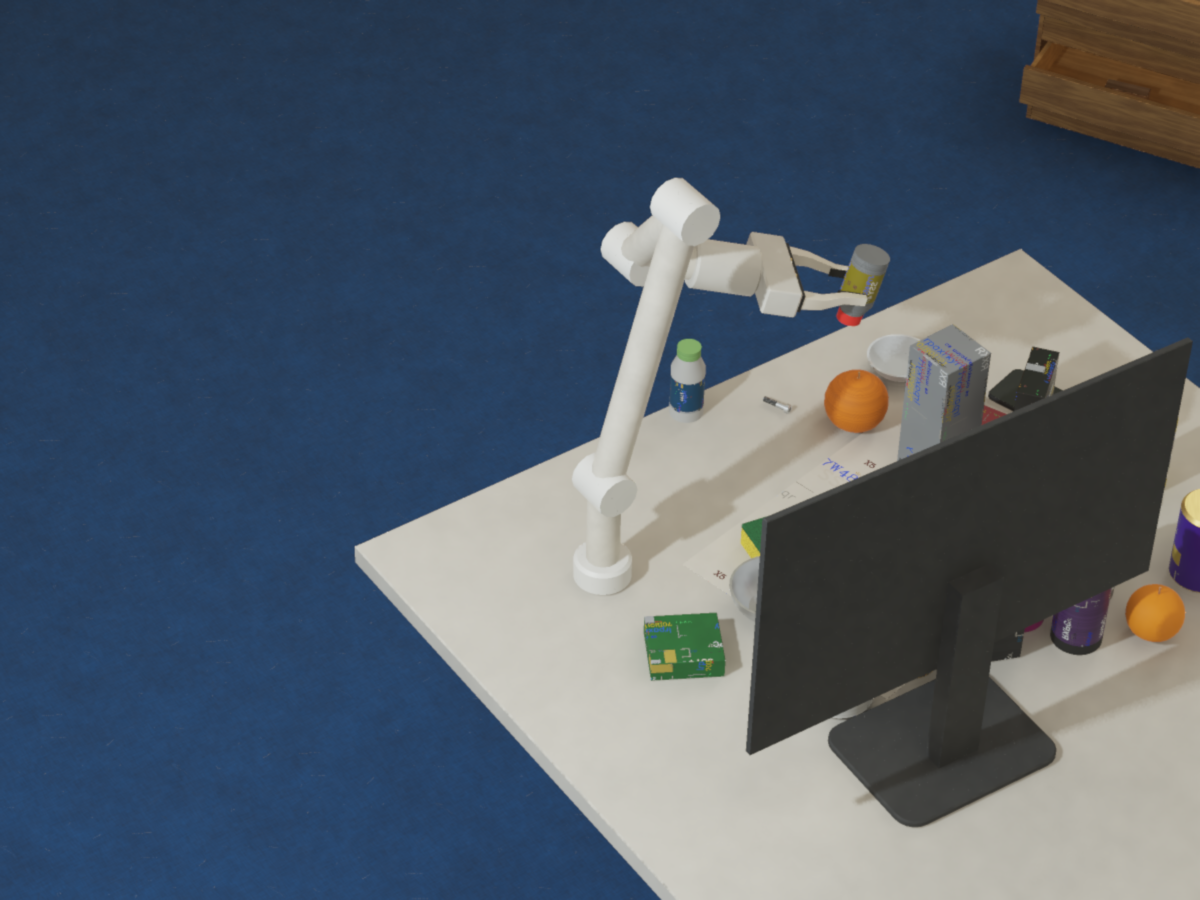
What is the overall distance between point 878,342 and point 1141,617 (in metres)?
0.590

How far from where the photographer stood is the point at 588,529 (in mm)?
3507

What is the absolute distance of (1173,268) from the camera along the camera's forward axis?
16.451 ft

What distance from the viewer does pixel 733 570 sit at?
358.3 centimetres

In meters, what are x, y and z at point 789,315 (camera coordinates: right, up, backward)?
(0.221, 0.157, -3.476)

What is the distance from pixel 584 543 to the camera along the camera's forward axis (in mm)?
3563

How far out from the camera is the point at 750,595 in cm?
354.2

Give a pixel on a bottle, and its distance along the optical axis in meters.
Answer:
[863, 281], 3.511 meters

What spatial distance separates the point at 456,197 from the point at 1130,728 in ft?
6.785

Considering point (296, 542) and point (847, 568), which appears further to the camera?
point (296, 542)

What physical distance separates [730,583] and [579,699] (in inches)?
9.34

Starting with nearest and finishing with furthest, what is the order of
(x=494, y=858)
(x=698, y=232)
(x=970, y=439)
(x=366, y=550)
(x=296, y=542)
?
(x=970, y=439), (x=698, y=232), (x=366, y=550), (x=494, y=858), (x=296, y=542)

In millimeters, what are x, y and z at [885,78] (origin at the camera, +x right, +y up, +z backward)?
(519, 675, -5419)

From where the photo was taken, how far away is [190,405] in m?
4.708

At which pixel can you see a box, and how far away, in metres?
(684,646), 3.446 metres

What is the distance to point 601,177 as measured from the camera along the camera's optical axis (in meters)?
5.179

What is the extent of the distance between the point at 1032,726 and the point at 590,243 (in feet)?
6.073

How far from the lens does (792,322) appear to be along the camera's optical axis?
4889 mm

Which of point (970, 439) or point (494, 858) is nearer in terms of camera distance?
point (970, 439)
